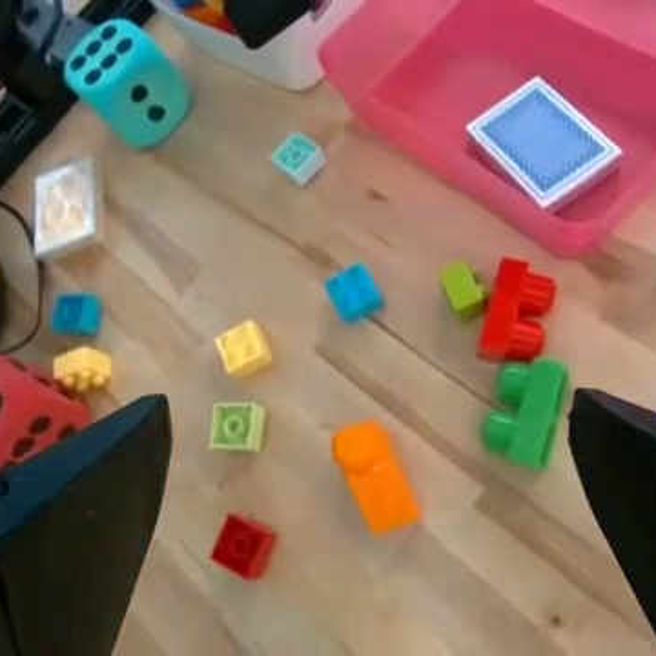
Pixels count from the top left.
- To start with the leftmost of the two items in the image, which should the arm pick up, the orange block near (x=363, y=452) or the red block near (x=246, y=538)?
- The red block.
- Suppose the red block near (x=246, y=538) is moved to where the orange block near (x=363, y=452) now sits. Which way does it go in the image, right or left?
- Right.
